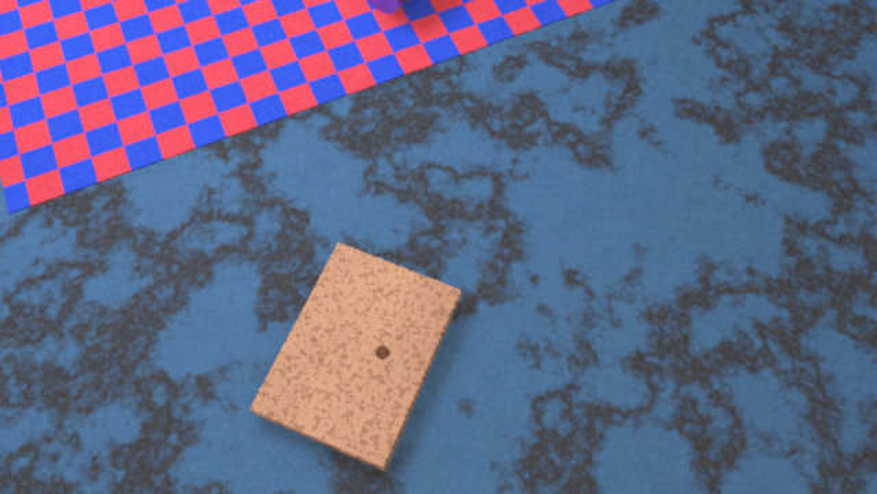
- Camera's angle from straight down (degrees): 25
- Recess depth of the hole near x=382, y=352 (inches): 0.3
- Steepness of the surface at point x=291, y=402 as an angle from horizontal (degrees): 0
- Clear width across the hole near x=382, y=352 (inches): 0.3
